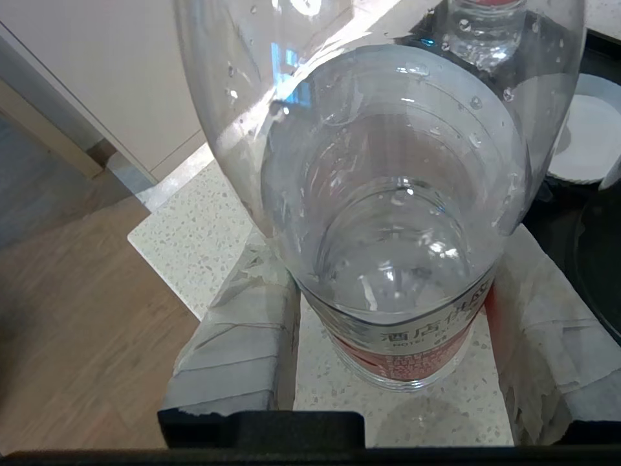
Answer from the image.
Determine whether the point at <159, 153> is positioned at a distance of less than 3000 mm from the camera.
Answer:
Yes
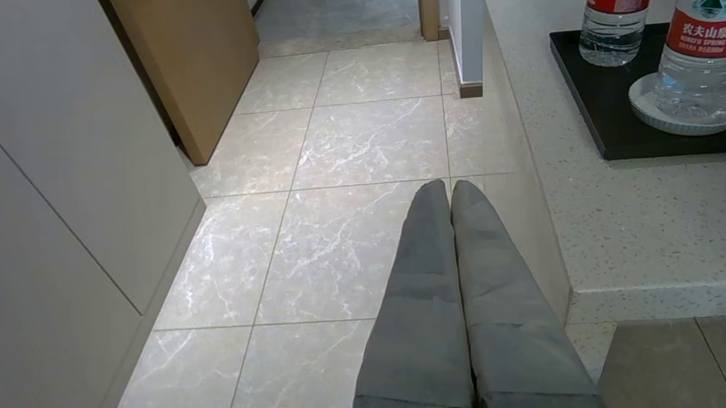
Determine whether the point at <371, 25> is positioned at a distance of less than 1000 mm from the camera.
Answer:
No
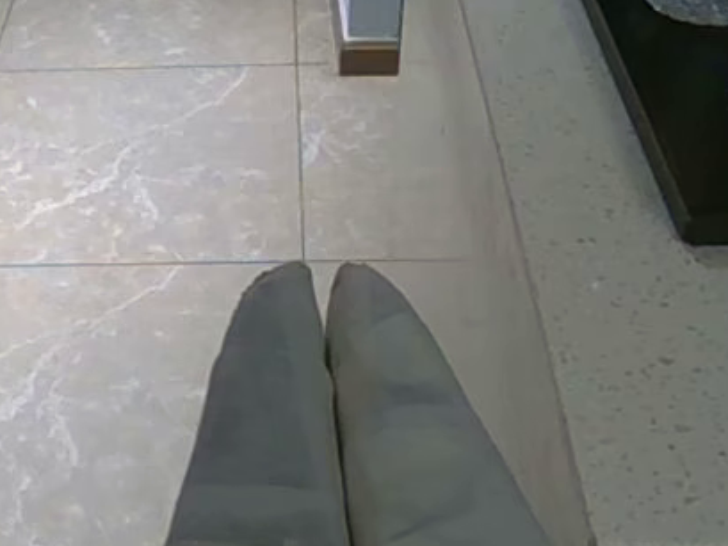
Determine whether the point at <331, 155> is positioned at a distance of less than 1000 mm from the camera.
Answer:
No
